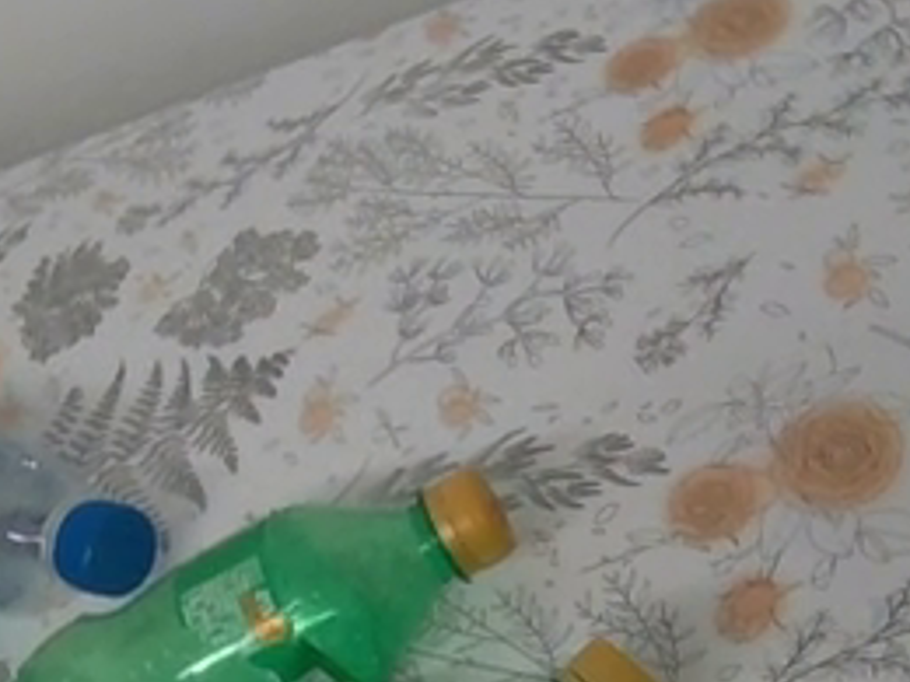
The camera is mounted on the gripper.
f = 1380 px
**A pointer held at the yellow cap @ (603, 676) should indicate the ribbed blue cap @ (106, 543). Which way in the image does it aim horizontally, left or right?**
Left.

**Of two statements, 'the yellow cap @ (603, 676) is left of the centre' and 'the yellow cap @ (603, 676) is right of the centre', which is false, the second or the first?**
The first.

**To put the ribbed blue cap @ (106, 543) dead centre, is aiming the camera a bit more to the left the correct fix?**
Yes.

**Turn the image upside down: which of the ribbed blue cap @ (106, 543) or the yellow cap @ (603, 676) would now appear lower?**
The ribbed blue cap.

